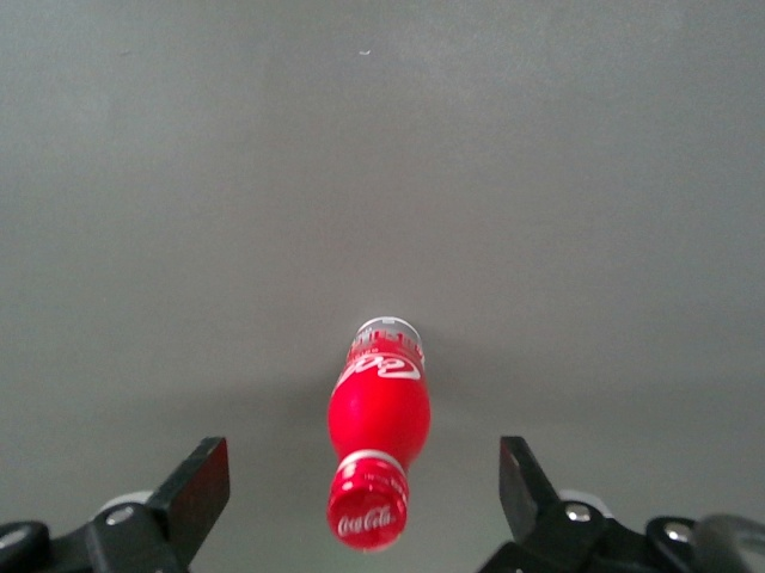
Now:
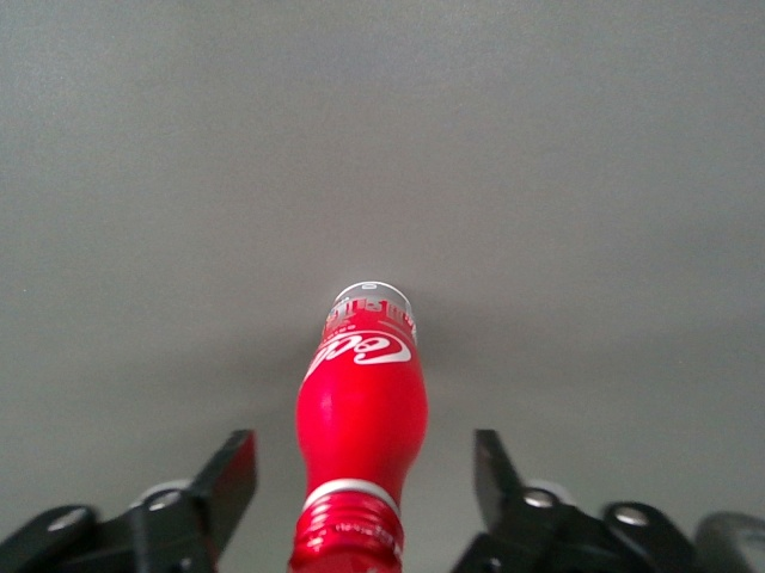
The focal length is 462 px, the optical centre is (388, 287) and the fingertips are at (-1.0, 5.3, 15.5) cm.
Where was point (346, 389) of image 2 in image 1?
[370, 394]
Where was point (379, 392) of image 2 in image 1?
[395, 398]
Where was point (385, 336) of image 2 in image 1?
[401, 359]
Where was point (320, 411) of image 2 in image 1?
[349, 408]
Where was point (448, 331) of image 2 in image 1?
[452, 365]
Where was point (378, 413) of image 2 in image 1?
[393, 412]
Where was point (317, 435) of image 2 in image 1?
[346, 425]
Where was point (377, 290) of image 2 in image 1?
[394, 325]
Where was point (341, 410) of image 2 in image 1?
[365, 407]
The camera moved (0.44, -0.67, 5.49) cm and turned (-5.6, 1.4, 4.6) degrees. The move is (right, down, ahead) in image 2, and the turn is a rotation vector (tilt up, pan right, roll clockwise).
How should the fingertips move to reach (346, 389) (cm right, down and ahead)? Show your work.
Match in image 1: (370, 394)
Lens distortion: small
Without the rotation = (370, 394) rotated by (5.6, -1.4, -4.6) degrees = (366, 349)
Shift in y = 349 - 389 = -40 px
Pixels from centre = 349 - 287 = 62 px
Depth = (focal length * move down - pixels from centre * move ahead) / shift = (462 * (-0.67) - 62 * 5.49) / (-40) = (-309.54 - 340.38) / (-40) = -649.92 / (-40) = 16.2 cm
Right of the camera = (x - centre x) * depth / focal length = (346 - 388) * 16.2 / 462 = -1.5 cm
Down from the camera = (y - centre y) * depth / focal length = (389 - 287) * 16.2 / 462 = 3.6 cm
From the fingertips = (right, down, depth) - fingertips = (-1.5, 3.6, 16.2) - (-1.0, 5.3, 15.5) = (-0.5, -1.7, 0.7) cm
Between the fingers? maybe
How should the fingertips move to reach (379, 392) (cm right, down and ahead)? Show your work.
Match in image 1: (395, 398)
Lens distortion: small
Without the rotation = (395, 398) rotated by (5.6, -1.4, -4.6) degrees = (391, 351)
Shift in y = 351 - 392 = -41 px
Pixels from centre = 351 - 287 = 64 px
Depth = (focal length * move down - pixels from centre * move ahead) / shift = (462 * (-0.67) - 64 * 5.49) / (-41) = (-309.54 - 351.36) / (-41) = -660.9 / (-41) = 16.1 cm
Right of the camera = (x - centre x) * depth / focal length = (379 - 388) * 16.1 / 462 = -0.3 cm
Down from the camera = (y - centre y) * depth / focal length = (392 - 287) * 16.1 / 462 = 3.7 cm
From the fingertips = (right, down, depth) - fingertips = (-0.3, 3.7, 16.1) - (-1.0, 5.3, 15.5) = (0.7, -1.6, 0.6) cm
Between the fingers? maybe
